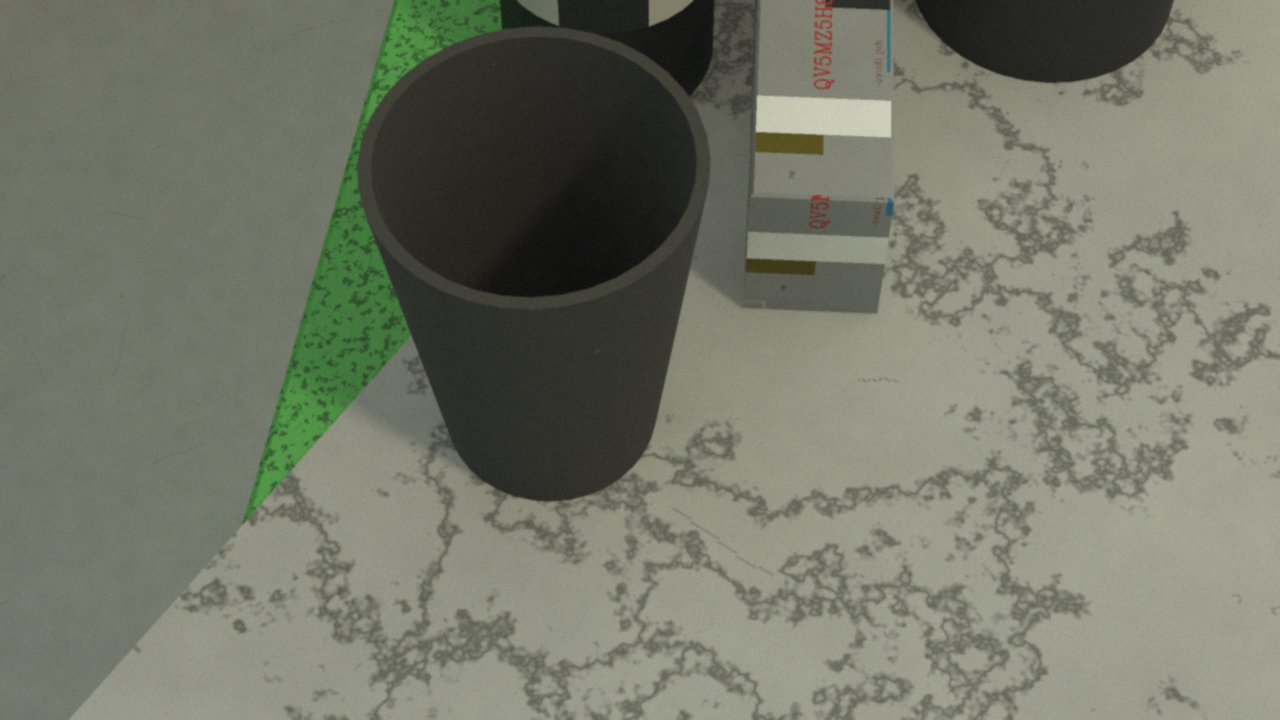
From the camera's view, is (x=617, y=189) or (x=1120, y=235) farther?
(x=1120, y=235)

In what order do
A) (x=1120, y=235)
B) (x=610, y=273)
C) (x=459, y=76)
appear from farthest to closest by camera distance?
(x=1120, y=235), (x=610, y=273), (x=459, y=76)

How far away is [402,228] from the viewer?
0.527 metres

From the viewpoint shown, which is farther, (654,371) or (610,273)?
(610,273)

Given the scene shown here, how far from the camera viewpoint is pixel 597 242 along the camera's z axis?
56.8 centimetres

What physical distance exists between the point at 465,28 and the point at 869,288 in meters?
0.149

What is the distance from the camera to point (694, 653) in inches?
21.69

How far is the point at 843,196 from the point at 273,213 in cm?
90.0

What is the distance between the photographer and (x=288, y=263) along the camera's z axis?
139.5cm

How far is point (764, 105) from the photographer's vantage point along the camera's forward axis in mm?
576

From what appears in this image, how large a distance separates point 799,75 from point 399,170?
0.117 metres

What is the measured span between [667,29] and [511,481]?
132mm

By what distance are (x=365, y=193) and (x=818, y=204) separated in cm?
12.4

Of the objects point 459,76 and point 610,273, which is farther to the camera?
point 610,273

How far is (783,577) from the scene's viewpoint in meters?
0.562

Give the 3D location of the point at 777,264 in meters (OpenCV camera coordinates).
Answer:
(0.035, -0.024, 0.585)

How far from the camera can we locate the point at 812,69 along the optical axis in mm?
582

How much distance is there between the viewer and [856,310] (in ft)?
1.973

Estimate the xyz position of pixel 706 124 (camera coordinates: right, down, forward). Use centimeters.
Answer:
(1.9, -6.6, 63.7)

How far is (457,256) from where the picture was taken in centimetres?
56.1

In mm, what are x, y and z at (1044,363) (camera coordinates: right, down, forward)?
(105, 1, 595)

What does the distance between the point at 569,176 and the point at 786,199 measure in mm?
54

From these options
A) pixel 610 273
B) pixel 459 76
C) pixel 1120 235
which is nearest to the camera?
pixel 459 76
